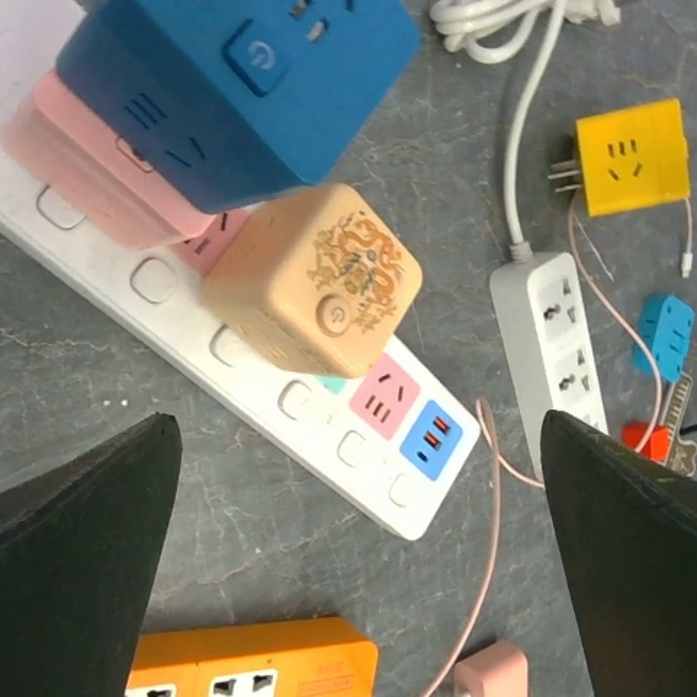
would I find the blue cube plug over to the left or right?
Left.
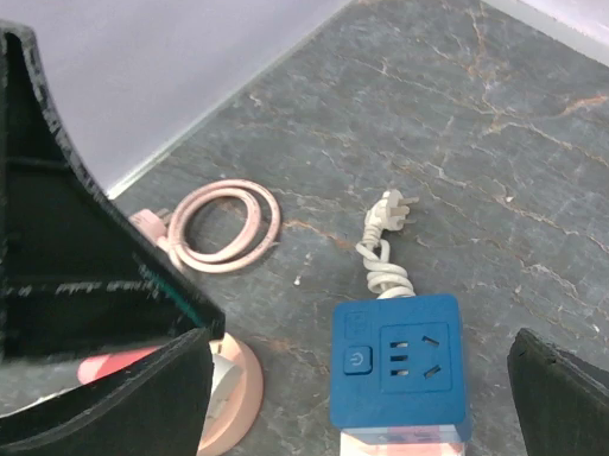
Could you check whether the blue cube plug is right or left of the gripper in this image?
Right.
